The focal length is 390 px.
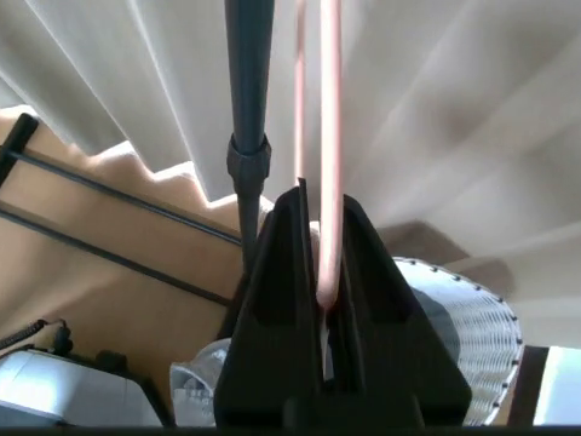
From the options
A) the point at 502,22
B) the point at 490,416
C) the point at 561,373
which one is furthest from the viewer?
the point at 561,373

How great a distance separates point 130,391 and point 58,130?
2.227ft

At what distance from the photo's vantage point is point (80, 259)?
1002mm

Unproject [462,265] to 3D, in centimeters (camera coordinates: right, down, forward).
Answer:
(36.6, 10.1, 83.4)

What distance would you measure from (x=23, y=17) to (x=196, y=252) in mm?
616

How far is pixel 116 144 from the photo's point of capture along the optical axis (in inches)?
40.96

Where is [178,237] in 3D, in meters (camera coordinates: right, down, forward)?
(-0.297, 0.053, 1.045)

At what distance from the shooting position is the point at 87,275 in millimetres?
997

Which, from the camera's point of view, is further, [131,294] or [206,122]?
[131,294]

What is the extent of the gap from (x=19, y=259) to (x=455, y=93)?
105.9 cm

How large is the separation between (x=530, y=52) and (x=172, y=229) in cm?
89.3

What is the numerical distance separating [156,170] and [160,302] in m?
0.351

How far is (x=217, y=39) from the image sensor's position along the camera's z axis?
0.529m

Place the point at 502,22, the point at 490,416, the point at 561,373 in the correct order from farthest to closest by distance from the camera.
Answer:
the point at 561,373 > the point at 490,416 > the point at 502,22

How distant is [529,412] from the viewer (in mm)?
1003

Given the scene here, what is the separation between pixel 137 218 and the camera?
40.97 inches

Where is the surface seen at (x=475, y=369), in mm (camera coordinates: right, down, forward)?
(341, 281, 724)

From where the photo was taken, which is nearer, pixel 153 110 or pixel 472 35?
pixel 472 35

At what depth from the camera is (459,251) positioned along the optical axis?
0.787 m

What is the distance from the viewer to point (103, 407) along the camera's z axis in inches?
26.93

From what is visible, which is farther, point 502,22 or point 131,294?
point 131,294

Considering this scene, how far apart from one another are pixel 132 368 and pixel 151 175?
499 millimetres

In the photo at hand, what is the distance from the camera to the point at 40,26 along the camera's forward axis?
2.124ft
